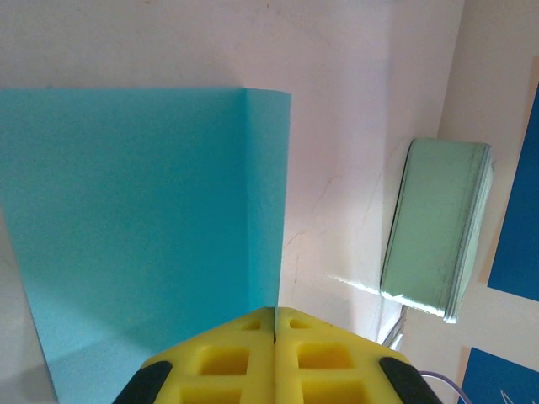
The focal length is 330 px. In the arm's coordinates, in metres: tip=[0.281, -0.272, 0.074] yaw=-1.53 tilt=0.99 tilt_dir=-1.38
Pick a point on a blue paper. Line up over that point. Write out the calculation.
Blue paper: pixel (143, 195)
Going straight down, the gripper lands at: (145, 268)
Offset right in the picture ≈ 0.002 m
Offset up in the picture ≈ 0.029 m
Picture right, in the arm's axes = (cos(yaw), sin(yaw)) = (cos(-1.53), sin(-1.53)) = (0.041, -0.999)
Picture up, in the arm's axes = (-sin(yaw), cos(yaw)) = (0.999, 0.041)
Move = offset right · picture right + offset up · picture up = 0.002 · (0.041, -0.999) + 0.029 · (0.999, 0.041) = (0.029, -0.001) m
New position = tip + move = (0.281, -0.272) + (0.029, -0.001) = (0.310, -0.273) m
Length of the move = √(0.029² + (-0.001)²) = 0.029 m
Lined up before moving (within 0.02 m)? 0.029 ≥ 0.02, so no
